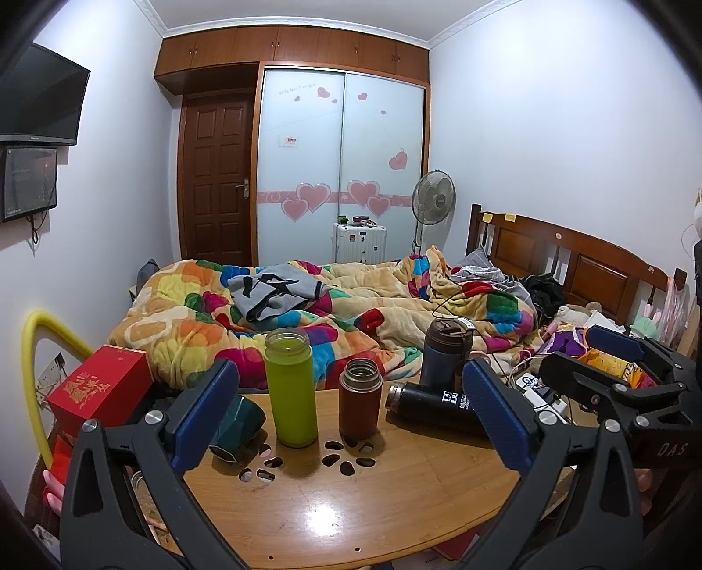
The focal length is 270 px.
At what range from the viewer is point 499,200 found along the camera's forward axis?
1491mm

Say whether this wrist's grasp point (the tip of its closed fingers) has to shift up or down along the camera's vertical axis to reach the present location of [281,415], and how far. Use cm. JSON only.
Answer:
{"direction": "down", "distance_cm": 14.2}

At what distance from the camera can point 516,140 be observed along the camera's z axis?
1.248 m

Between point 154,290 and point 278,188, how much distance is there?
4.874 ft

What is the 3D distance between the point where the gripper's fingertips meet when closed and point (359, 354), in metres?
0.584

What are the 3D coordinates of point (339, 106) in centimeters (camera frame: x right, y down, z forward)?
(-10.0, -150.2, 193.9)

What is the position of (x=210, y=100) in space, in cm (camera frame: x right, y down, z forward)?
(-146.6, -190.1, 203.8)

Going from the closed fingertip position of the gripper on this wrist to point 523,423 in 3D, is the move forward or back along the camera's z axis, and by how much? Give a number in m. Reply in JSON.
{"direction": "back", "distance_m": 0.063}

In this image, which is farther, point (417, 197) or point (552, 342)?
point (417, 197)

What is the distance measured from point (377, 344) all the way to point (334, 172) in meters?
1.790

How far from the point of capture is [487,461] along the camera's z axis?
0.306 meters

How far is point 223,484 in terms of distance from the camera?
255mm

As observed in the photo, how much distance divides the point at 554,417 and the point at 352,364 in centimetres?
30.6

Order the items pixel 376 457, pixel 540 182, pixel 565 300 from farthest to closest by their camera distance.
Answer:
1. pixel 540 182
2. pixel 565 300
3. pixel 376 457

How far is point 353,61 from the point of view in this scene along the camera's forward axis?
1.763 m

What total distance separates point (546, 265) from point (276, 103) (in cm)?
226.5

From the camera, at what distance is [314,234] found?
2.288m

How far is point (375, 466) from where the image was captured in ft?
1.034

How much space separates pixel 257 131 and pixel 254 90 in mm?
857

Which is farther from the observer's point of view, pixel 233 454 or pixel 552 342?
pixel 552 342

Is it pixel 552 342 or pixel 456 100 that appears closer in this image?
pixel 552 342

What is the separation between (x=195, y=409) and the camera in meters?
0.075

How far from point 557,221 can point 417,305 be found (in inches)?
36.45

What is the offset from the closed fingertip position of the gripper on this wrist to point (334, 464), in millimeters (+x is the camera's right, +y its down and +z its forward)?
(-24, 220, 187)

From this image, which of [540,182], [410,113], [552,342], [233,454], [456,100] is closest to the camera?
[233,454]

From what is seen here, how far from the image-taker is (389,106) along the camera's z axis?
201.9cm

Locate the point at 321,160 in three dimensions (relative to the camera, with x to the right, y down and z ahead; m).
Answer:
(-0.248, -1.030, 2.082)
